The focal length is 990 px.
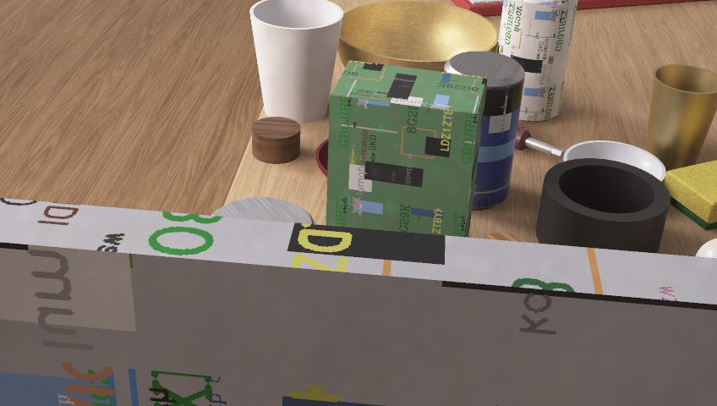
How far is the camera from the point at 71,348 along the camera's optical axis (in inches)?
10.21

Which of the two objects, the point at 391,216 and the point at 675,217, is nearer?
the point at 391,216

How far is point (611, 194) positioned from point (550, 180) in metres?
0.070

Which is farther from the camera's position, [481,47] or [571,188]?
[481,47]

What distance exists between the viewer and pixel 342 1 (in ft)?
4.191

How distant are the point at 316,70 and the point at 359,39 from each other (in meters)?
0.138

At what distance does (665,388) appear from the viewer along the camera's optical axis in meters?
0.249

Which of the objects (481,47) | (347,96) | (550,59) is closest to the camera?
(347,96)

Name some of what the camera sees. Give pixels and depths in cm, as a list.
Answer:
- box (403,149): 69.8 cm
- cup (680,113): 88.3 cm
- cylinder (276,139): 89.2 cm

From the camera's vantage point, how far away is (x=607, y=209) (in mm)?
847

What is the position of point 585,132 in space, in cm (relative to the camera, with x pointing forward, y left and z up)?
(98.7, -22.6, 7.0)

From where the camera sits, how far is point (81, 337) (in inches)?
10.12

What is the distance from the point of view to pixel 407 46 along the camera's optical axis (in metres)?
1.090

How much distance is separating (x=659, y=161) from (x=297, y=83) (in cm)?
34.2

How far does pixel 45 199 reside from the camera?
2058 mm

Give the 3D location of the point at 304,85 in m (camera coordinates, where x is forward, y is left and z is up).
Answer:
(0.949, 0.051, 0.113)

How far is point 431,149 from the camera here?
0.693 metres

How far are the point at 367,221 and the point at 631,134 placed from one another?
1.232ft
